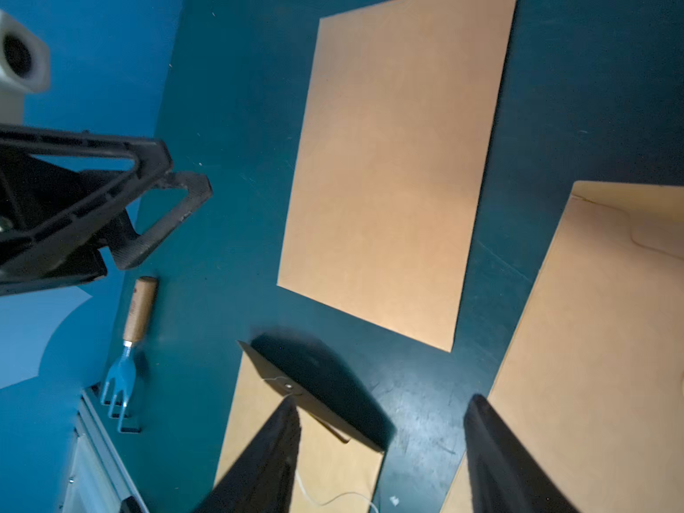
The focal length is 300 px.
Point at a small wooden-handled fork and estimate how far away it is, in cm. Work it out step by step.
Location: (121, 372)
Opposite edges: (110, 417), (144, 276)
Span in pixels = sqrt((144 - 110)^2 + (417 - 276)^2) = 145 px
Physical span ≈ 19.6 cm
Depth = focal length * physical span / span in pixels = 300 * 19.6 / 145 = 40.6 cm
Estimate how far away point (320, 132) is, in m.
0.271
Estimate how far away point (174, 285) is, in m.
0.392
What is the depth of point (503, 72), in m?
0.193
